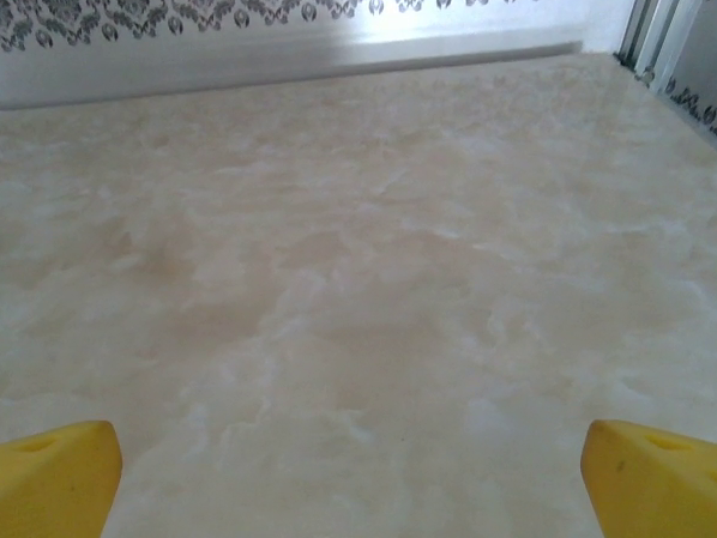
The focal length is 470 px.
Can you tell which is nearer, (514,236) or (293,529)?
(293,529)

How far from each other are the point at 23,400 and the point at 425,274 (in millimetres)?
190

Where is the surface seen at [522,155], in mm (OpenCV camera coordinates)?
(106, -74, 308)

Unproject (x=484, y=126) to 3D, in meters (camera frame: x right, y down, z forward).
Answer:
(0.090, -0.102, 0.336)

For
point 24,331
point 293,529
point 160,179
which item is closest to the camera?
point 293,529

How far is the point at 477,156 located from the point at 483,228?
7.2cm

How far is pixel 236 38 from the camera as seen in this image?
1.389 ft

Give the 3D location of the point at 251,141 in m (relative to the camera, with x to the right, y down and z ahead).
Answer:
(-0.078, -0.092, 0.341)

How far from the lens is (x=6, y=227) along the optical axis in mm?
288

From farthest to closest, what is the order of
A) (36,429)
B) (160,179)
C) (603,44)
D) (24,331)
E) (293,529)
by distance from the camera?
(603,44) → (160,179) → (24,331) → (36,429) → (293,529)

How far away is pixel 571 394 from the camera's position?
0.613 ft

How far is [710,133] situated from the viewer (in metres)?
0.397

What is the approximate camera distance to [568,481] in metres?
0.164

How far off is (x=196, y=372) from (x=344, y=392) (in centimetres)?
6.7

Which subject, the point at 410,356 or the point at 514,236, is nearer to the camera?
the point at 410,356

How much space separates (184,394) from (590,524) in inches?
6.24

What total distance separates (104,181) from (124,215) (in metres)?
0.047

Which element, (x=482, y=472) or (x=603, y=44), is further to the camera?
(x=603, y=44)

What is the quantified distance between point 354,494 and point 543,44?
0.441 m

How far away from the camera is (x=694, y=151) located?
298mm

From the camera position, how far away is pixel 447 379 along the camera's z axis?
0.641ft

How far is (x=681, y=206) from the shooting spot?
26.2 cm

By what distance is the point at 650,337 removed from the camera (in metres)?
0.204
